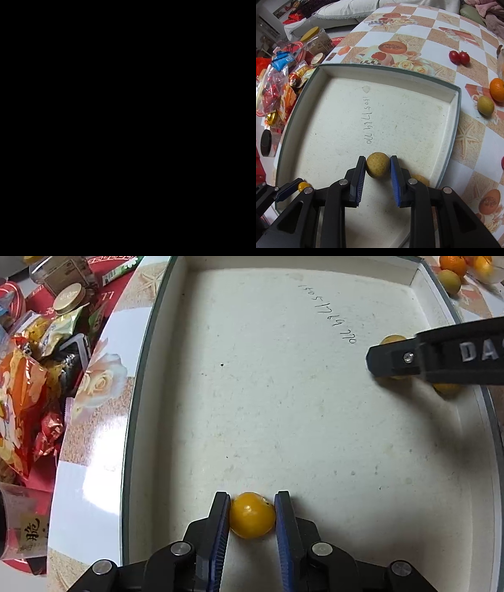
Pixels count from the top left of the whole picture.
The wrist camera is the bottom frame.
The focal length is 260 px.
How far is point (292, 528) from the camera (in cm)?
9.3
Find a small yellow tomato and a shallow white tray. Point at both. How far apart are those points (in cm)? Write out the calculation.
Small yellow tomato: pixel (252, 515), depth ≈ 10.9 cm
Shallow white tray: pixel (335, 407), depth ≈ 14.3 cm
Gap in the image plane ≈ 7.0 cm
Depth gap = 14.3 − 10.9 = 3.4 cm
Straight-line distance = √(gap in the image plane² + depth gap²) = √(7.0² + 3.4²) = 7.8 cm
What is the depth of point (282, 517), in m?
0.101
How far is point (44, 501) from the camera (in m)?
0.254
